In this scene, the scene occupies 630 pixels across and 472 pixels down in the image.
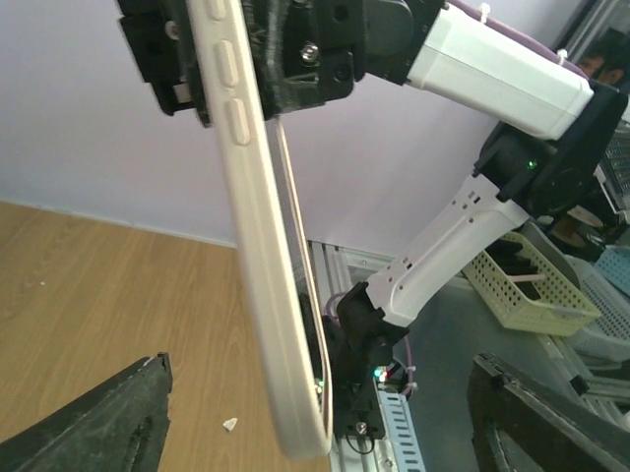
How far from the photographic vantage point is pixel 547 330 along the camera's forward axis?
80.4 cm

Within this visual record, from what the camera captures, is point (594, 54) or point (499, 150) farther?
point (594, 54)

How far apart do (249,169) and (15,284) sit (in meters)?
0.565

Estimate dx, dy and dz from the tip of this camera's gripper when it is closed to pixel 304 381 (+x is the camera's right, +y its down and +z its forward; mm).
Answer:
(-3, 0, -3)

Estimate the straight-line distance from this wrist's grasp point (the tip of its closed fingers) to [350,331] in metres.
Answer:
0.407

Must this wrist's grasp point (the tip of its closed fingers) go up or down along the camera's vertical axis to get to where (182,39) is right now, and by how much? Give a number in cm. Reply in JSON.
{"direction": "up", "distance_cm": 8.7}

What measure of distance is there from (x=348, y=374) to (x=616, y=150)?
1.733 ft

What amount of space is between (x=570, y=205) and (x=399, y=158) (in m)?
0.362

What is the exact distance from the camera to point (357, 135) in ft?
2.219

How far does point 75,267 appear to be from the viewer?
55.9 cm

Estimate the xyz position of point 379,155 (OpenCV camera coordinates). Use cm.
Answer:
(12.0, -15.4, 70.6)

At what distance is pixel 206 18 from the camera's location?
9.3 cm

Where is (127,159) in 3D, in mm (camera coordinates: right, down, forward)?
(-314, -135, 647)

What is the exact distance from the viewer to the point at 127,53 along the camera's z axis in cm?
55.6

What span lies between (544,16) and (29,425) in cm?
86.1

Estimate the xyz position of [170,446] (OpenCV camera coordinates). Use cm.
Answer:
(-15.4, 22.4, 41.3)

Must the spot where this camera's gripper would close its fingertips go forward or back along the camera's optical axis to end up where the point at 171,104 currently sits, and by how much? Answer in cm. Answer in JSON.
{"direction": "forward", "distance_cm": 8.8}

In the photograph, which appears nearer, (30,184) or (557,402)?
(557,402)

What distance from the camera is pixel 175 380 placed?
475 mm

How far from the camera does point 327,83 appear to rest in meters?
0.168

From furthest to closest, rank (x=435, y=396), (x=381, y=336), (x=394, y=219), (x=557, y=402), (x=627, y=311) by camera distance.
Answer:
1. (x=627, y=311)
2. (x=394, y=219)
3. (x=435, y=396)
4. (x=381, y=336)
5. (x=557, y=402)

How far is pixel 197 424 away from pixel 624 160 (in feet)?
2.353

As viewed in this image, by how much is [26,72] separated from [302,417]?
0.687m

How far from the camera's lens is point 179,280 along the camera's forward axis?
0.608 metres

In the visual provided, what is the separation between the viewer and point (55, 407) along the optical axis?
16.00 inches

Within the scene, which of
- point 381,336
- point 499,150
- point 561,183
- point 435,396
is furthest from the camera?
point 435,396

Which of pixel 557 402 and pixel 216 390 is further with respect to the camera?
pixel 216 390
